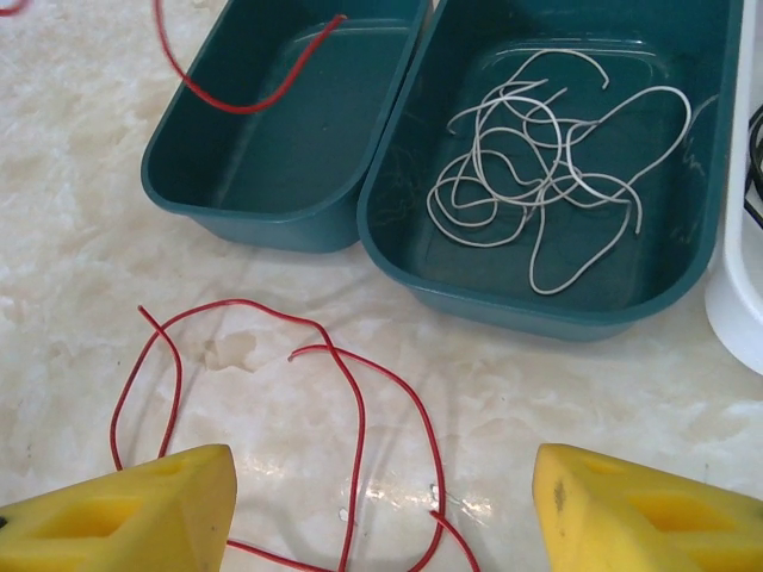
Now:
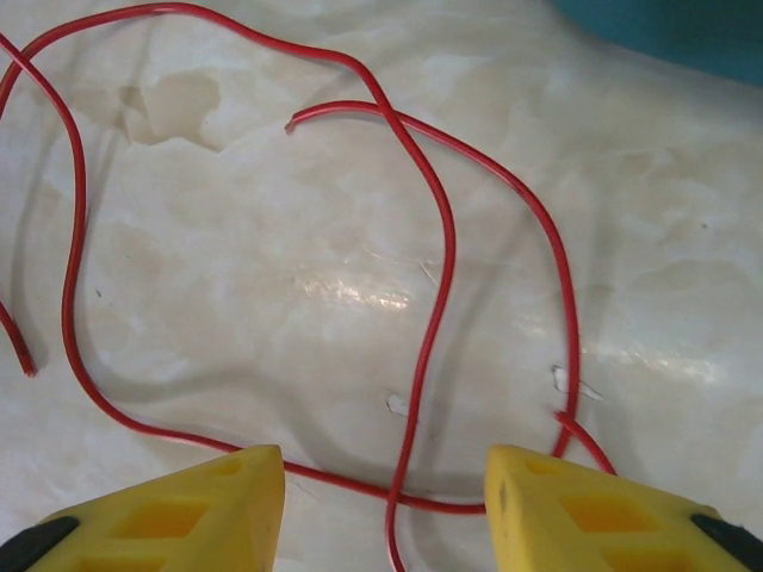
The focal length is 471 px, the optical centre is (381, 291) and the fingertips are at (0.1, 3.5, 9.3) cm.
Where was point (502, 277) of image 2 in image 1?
[401, 434]
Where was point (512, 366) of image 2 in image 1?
[408, 486]
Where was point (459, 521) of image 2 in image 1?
out of view
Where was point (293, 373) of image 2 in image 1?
[286, 499]
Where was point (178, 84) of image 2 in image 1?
[235, 338]
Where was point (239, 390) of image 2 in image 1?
[254, 512]
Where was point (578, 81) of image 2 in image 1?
[433, 329]
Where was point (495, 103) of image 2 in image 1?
[393, 341]
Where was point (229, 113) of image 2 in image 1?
[260, 352]
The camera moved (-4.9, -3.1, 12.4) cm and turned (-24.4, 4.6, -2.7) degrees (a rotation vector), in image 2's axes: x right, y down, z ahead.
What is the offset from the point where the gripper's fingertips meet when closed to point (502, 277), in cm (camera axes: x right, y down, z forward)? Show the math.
Match in image 1: (401, 434)
Lens distortion: small
Corrected for the turn = (401, 434) rotated by (24.4, -4.6, 2.7) degrees = (361, 229)
Disparity in x = 361 - 502 = -141 px
Pixels from centre = 361 - 381 = -20 px
Depth = (focal length × move right - pixels from centre × move ahead) / disparity = (471 × (-4.9) - (-20) × 12.4) / (-141) = (-2307.9 - (-248)) / (-141) = -2059.9 / (-141) = 14.6 cm
Right of the camera = (x - centre x) × depth / focal length = (502 - 381) × 14.6 / 471 = 3.8 cm
Down from the camera = (y - centre y) × depth / focal length = (277 - 291) × 14.6 / 471 = -0.4 cm
From the fingertips = (right, down, depth) - fingertips = (3.8, -0.4, 14.6) - (0.1, 3.5, 9.3) = (3.7, -3.9, 5.3) cm
Between the fingers? no
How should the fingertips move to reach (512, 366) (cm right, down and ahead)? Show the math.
Match in image 1: (408, 486)
Lens distortion: small
Corrected for the turn = (408, 486) rotated by (24.4, -4.6, 2.7) degrees = (365, 275)
Disparity in x = 365 - 512 = -147 px
Pixels from centre = 365 - 381 = -16 px
Depth = (focal length × move right - pixels from centre × move ahead) / disparity = (471 × (-4.9) - (-16) × 12.4) / (-147) = (-2307.9 - (-198.4)) / (-147) = -2109.5 / (-147) = 14.4 cm
Right of the camera = (x - centre x) × depth / focal length = (512 - 381) × 14.4 / 471 = 4.0 cm
Down from the camera = (y - centre y) × depth / focal length = (366 - 291) × 14.4 / 471 = 2.3 cm
From the fingertips = (right, down, depth) - fingertips = (4.0, 2.3, 14.4) - (0.1, 3.5, 9.3) = (3.9, -1.2, 5.1) cm
Between the fingers? no
